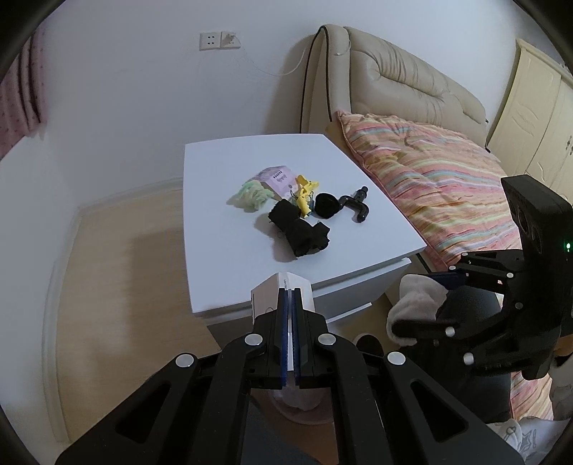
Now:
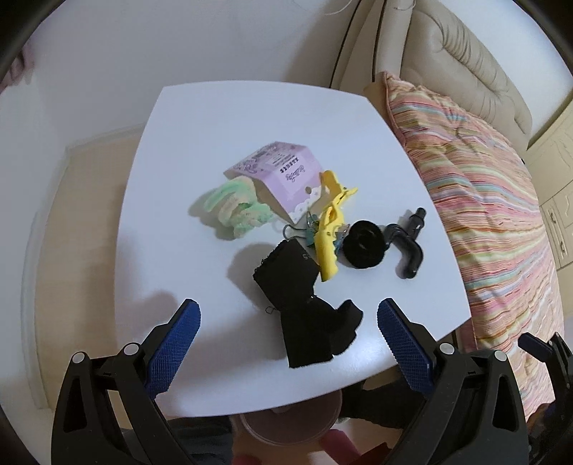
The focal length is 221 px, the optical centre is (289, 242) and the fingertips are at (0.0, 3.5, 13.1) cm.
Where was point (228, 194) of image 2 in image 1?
[248, 187]
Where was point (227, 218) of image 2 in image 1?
[250, 198]
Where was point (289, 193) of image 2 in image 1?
[280, 187]
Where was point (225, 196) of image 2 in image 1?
[247, 188]
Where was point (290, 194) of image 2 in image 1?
[281, 188]
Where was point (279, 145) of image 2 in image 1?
[270, 168]
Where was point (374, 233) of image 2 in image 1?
[331, 199]
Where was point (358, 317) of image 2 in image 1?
[326, 229]
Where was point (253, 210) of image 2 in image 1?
[263, 191]
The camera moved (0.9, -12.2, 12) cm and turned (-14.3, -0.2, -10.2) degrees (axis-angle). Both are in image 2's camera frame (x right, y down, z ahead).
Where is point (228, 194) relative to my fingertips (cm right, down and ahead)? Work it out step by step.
Match in image 1: (248, 187)
Lens distortion: small
With the camera's turn undone = (248, 187) rotated by (14.3, 0.2, 10.2) degrees = (261, 116)
Parallax in y = 116 - 194 = -78 px
Pixels from centre = 116 - 242 = -126 px
Depth = (focal length × move down - pixels from centre × move ahead) / parallax = (221 × (-12.2) - (-126) × 12) / (-78) = (-2696.2 - (-1512)) / (-78) = -1184.2 / (-78) = 15.2 cm
Right of the camera ≈ -4.4 cm
Down from the camera ≈ -3.5 cm
Offset = (right, down, depth) - fingertips = (-4.4, -3.5, 15.2) - (0.0, 3.5, 13.1) = (-4.4, -7.0, 2.1) cm
Between the fingers? no
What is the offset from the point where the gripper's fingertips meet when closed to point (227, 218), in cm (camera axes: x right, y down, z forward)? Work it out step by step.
Match in image 1: (250, 198)
Lens distortion: small
With the camera's turn undone = (250, 198) rotated by (14.3, 0.2, 10.2) degrees = (262, 130)
Parallax in y = 130 - 218 = -88 px
Pixels from centre = 130 - 242 = -112 px
Depth = (focal length × move down - pixels from centre × move ahead) / parallax = (221 × (-12.2) - (-112) × 12) / (-88) = (-2696.2 - (-1344)) / (-88) = -1352.2 / (-88) = 15.4 cm
Right of the camera ≈ -4.5 cm
Down from the camera ≈ -1.7 cm
Offset = (right, down, depth) - fingertips = (-4.5, -1.7, 15.4) - (0.0, 3.5, 13.1) = (-4.5, -5.2, 2.3) cm
Between the fingers? no
